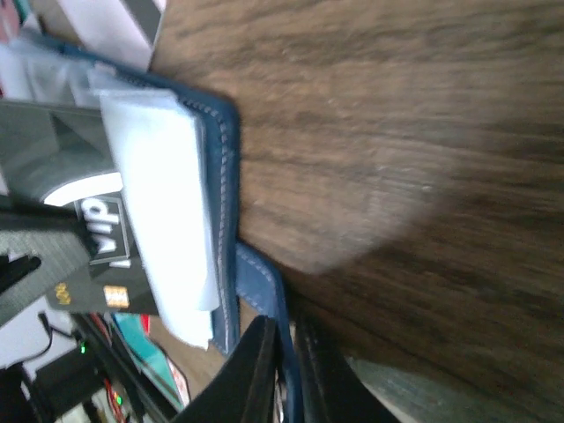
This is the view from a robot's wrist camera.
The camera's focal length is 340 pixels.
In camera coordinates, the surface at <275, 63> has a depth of 0.070 m.
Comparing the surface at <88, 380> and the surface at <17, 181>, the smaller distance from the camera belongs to the surface at <17, 181>.
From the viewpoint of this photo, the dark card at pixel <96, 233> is 0.118 m away.
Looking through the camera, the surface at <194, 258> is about 0.106 m away.
